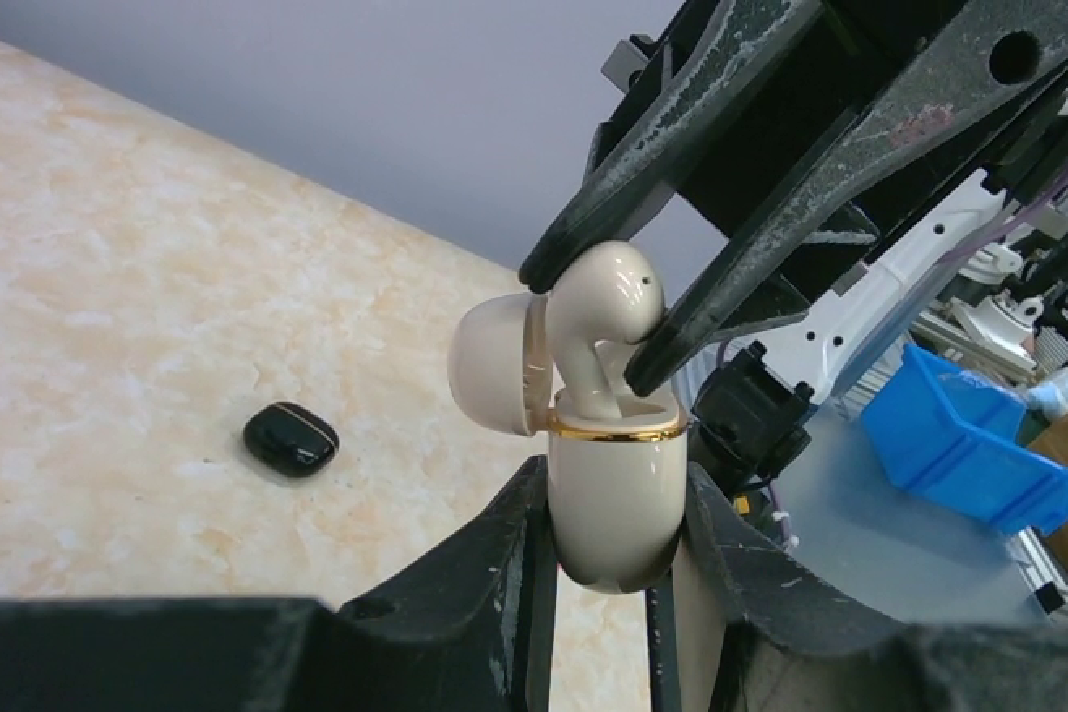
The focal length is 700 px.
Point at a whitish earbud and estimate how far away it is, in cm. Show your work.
Position in the image: (608, 291)
Edge pixels: (569, 396), (630, 245)
Size in the image = sqrt((630 - 569)^2 + (396 - 245)^2) = 163 px
Physical size ≈ 2.4 cm
Distance = focal length * physical size / size in the image = 700 * 2.4 / 163 = 10.3 cm
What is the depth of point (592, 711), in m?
0.422
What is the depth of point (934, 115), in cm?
11.0
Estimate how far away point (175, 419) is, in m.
0.429
